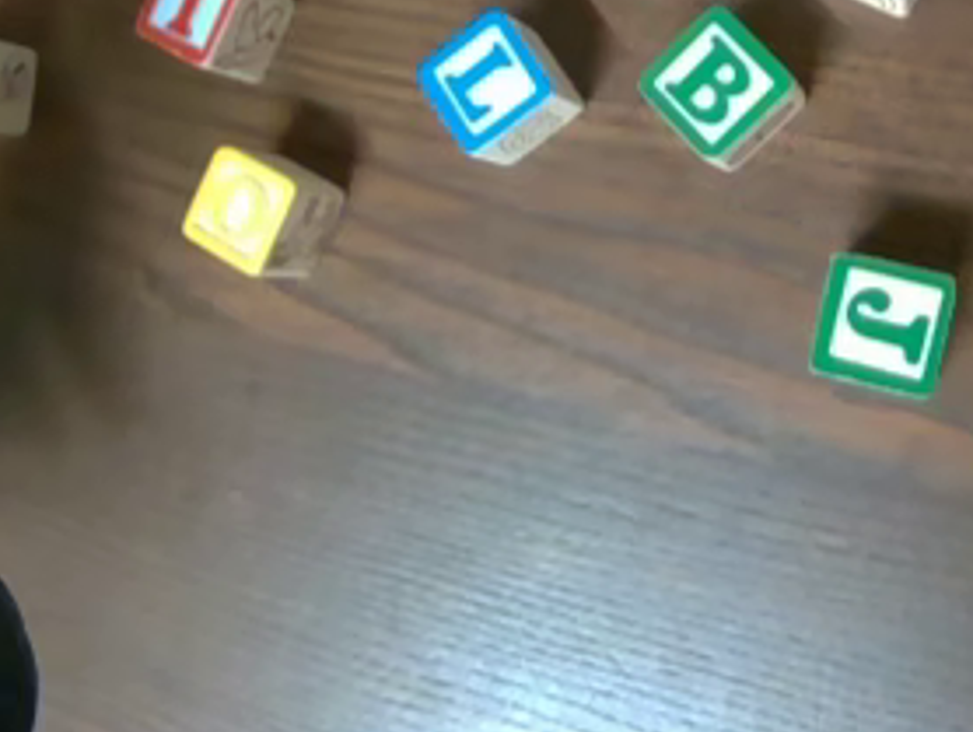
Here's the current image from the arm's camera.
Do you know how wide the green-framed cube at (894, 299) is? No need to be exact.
3 centimeters
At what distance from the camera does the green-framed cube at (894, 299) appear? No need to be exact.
27 centimeters
